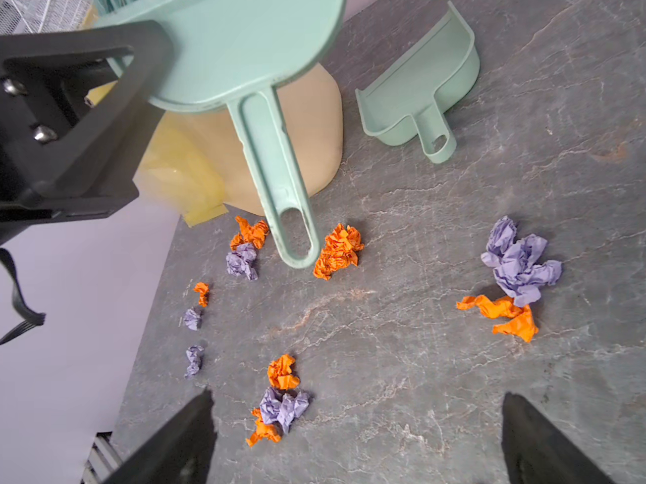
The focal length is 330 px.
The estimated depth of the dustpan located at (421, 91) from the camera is 356mm.
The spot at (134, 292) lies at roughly 786mm from the camera.
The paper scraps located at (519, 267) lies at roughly 213mm from the camera.
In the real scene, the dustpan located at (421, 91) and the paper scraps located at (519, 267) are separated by 225mm, point to point.
